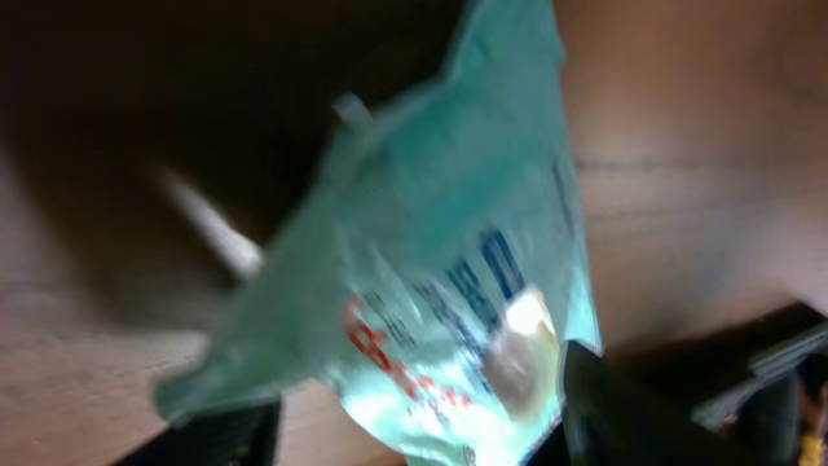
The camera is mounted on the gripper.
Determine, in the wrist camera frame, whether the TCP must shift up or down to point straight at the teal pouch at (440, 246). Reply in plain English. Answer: Shift up.
